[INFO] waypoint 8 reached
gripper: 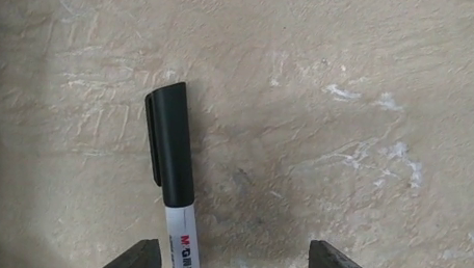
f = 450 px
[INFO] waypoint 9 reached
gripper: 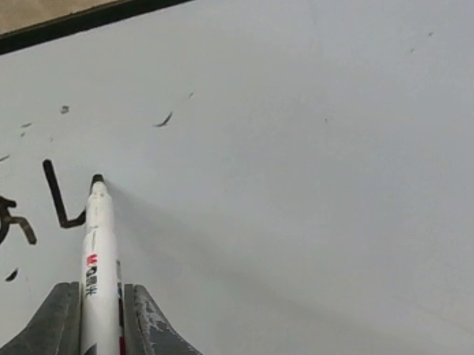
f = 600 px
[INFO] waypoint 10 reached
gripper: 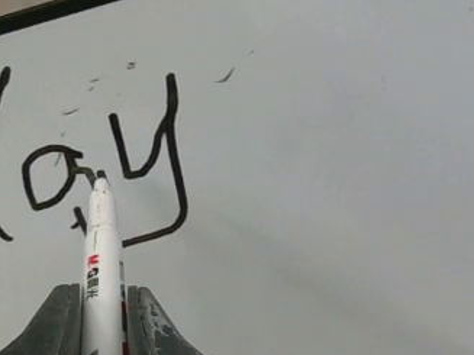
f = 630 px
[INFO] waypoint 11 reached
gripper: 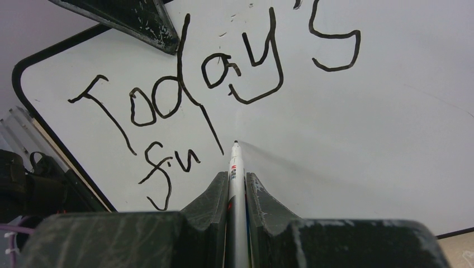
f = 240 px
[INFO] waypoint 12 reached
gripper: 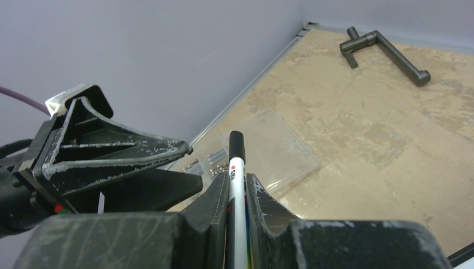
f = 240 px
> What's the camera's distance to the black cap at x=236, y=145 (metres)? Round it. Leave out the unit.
0.17
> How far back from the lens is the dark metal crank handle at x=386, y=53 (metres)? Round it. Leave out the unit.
0.54
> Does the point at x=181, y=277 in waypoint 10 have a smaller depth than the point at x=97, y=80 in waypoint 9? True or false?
false
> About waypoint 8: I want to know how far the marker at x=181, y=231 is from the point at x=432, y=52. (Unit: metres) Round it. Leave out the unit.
0.11
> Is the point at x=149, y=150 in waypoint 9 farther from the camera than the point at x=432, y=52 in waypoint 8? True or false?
true
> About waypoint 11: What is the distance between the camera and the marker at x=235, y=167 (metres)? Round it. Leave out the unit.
0.14
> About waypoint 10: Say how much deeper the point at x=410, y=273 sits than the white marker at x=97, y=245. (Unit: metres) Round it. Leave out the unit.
0.09
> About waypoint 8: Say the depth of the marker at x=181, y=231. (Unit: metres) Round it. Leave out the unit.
0.16
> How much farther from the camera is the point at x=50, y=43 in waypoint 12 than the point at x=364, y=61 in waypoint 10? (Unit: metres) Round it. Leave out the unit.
0.22
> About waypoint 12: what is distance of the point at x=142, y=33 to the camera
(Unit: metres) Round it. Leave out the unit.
0.51
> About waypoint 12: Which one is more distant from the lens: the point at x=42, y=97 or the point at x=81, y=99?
point at x=42, y=97
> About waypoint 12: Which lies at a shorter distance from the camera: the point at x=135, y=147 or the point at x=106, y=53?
point at x=135, y=147
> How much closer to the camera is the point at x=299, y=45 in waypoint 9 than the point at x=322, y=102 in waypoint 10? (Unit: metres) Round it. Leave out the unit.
0.03
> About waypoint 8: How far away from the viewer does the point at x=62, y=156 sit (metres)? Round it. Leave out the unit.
0.16
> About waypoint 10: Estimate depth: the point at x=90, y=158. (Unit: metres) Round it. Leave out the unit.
0.21
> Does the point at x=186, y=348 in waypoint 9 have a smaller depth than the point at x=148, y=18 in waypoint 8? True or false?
true
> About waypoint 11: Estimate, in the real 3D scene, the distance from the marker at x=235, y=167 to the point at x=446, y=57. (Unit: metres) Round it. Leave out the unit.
0.16
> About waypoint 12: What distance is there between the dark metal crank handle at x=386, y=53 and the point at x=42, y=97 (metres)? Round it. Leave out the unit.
0.72
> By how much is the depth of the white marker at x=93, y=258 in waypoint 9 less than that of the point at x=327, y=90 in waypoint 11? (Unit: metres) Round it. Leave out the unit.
0.03
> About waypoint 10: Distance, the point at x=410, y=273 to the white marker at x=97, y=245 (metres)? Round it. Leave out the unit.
0.13
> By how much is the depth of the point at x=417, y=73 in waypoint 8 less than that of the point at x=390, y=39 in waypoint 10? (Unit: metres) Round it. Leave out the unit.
0.05
